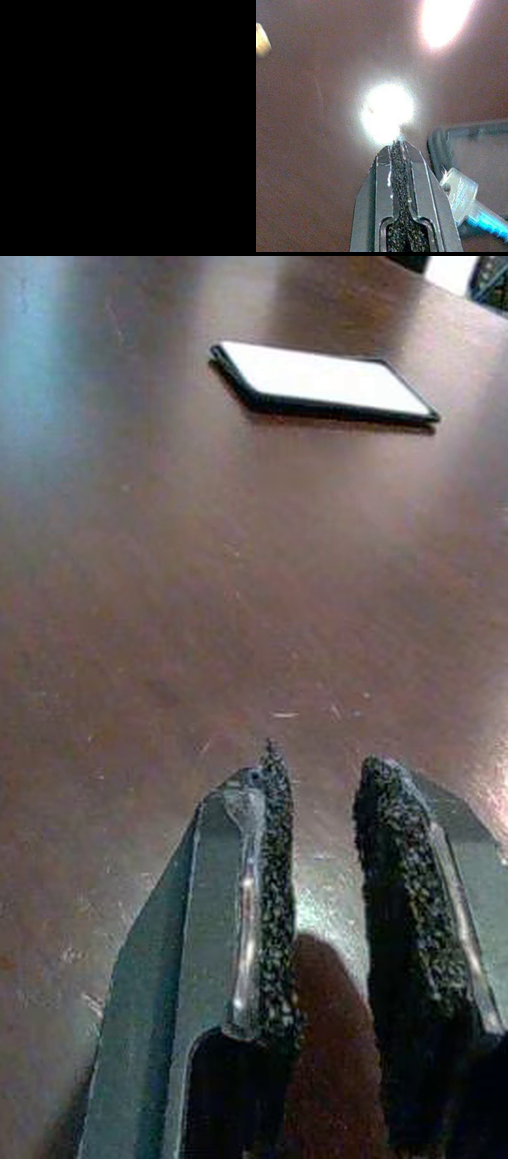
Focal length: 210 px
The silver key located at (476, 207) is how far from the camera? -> approximately 11.4 centimeters
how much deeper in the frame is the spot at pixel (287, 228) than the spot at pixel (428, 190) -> approximately 3.4 centimeters
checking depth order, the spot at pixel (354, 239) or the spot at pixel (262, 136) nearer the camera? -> the spot at pixel (354, 239)
